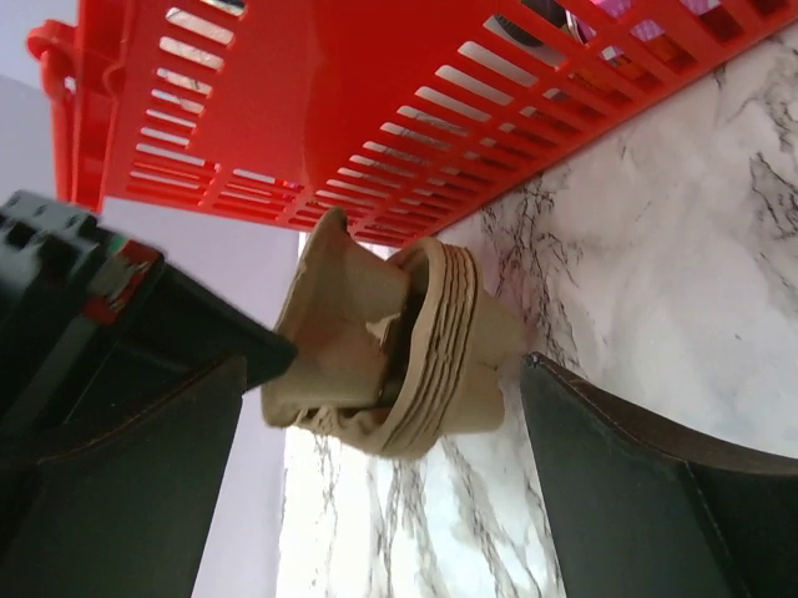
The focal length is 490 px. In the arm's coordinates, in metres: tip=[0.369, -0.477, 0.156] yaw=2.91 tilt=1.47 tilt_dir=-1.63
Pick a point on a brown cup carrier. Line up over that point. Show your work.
Brown cup carrier: pixel (403, 339)
Going straight down, the gripper lands at: (646, 424)
Gap right in the image ≈ -0.048 m
Gap up in the image ≈ 0.037 m
Image right, in the arm's axes = (cos(yaw), sin(yaw)) = (cos(2.91), sin(2.91)) = (-0.973, 0.230)
Image up, in the arm's axes = (-sin(yaw), cos(yaw)) = (-0.230, -0.973)
Move = gap right * image right + gap up * image up = -0.048 * (-0.973, 0.230) + 0.037 * (-0.230, -0.973) = (0.038, -0.047) m
Goal = tip + move = (0.369, -0.477) + (0.038, -0.047) = (0.407, -0.524) m
Length of the move = sqrt(0.038^2 + (-0.047)^2) = 0.060 m
Lined up already (within 0.02 m)? 0.060 >= 0.02, so no
